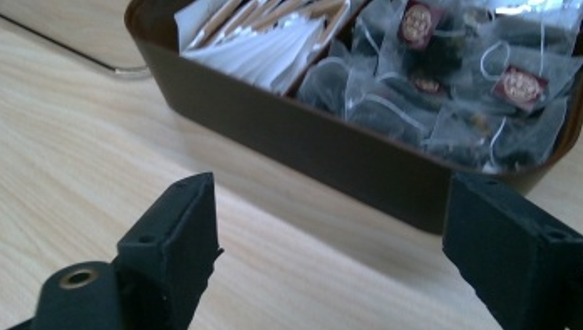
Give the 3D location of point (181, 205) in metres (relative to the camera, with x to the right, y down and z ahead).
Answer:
(-0.025, 0.009, 0.082)

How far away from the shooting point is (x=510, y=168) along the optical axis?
164 millimetres

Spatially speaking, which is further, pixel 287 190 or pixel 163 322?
pixel 287 190

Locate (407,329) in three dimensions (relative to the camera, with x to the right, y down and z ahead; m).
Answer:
(0.055, 0.078, 0.170)

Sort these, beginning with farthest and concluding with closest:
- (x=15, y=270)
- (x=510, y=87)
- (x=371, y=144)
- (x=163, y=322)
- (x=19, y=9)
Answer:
(x=19, y=9), (x=15, y=270), (x=510, y=87), (x=371, y=144), (x=163, y=322)

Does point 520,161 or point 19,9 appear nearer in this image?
point 520,161

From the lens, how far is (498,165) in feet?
0.534

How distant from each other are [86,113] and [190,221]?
0.234 meters

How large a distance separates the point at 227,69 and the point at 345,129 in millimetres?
86

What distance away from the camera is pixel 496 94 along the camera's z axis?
7.30 inches

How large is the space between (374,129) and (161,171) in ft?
0.451

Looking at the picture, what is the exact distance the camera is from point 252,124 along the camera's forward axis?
20.8cm

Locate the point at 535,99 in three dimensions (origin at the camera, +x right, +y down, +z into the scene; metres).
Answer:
(0.121, -0.032, 0.177)

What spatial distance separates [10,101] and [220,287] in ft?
0.756

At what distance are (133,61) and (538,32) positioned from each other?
28.2 cm

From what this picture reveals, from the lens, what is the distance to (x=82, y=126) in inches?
10.26

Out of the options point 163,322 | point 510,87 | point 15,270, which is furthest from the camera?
point 15,270

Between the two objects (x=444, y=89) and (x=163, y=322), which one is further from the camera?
(x=444, y=89)

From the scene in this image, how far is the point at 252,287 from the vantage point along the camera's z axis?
0.187 meters

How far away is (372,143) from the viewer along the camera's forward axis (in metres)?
0.157

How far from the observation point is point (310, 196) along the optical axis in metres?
0.214

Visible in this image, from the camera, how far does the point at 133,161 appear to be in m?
0.239

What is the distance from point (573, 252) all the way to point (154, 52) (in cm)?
21.0
